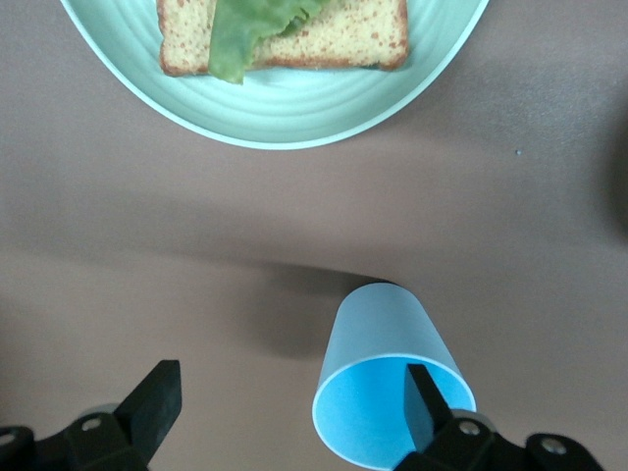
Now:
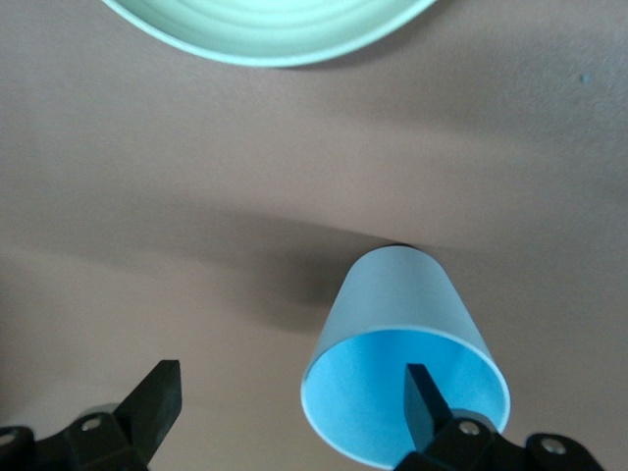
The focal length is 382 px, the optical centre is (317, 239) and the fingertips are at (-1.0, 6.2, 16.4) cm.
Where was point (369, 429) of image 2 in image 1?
[365, 438]
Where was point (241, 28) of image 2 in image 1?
[252, 115]
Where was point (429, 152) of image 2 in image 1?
[404, 208]
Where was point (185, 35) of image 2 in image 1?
[202, 121]
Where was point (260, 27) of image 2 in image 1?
[266, 115]
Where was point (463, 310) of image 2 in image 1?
[437, 336]
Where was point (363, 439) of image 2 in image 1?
[361, 446]
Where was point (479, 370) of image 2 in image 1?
[451, 384]
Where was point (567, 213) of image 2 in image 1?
[513, 252]
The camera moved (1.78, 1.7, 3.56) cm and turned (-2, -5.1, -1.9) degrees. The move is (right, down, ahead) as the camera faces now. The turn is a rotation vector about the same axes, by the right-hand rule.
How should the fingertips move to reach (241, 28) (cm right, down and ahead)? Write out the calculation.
In image 1: (252, 115)
Lens distortion: small
Corrected for the turn = (252, 115) rotated by (2, 5.1, 1.9) degrees = (290, 100)
Shift in y = 100 - 28 = 72 px
Pixels from centre = 100 - 239 = -139 px
Depth = (focal length * move down - pixels from centre * move ahead) / shift = (382 * 1.7 - (-139) * 3.56) / 72 = (649.4 - (-494.84)) / 72 = 1144.24 / 72 = 15.9 cm
Right of the camera = (x - centre x) * depth / focal length = (241 - 317) * 15.9 / 382 = -3.2 cm
Down from the camera = (y - centre y) * depth / focal length = (28 - 239) * 15.9 / 382 = -8.8 cm
From the fingertips = (right, down, depth) - fingertips = (-3.2, -8.8, 15.9) - (-1.0, 6.2, 16.4) = (-2.2, -15.0, -0.5) cm
If I closed now, would that point be between the fingertips? no
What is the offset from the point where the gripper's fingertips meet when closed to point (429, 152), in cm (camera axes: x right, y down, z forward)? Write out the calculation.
In image 1: (404, 208)
Lens distortion: small
Corrected for the turn = (404, 208) rotated by (2, 5.1, 1.9) degrees = (442, 197)
Shift in y = 197 - 152 = 45 px
Pixels from centre = 197 - 239 = -42 px
Depth = (focal length * move down - pixels from centre * move ahead) / shift = (382 * 1.7 - (-42) * 3.56) / 45 = (649.4 - (-149.52)) / 45 = 798.92 / 45 = 17.8 cm
Right of the camera = (x - centre x) * depth / focal length = (429 - 317) * 17.8 / 382 = 5.2 cm
Down from the camera = (y - centre y) * depth / focal length = (152 - 239) * 17.8 / 382 = -4.1 cm
From the fingertips = (right, down, depth) - fingertips = (5.2, -4.1, 17.8) - (-1.0, 6.2, 16.4) = (6.2, -10.3, 1.4) cm
If I closed now, would that point be between the fingertips? no
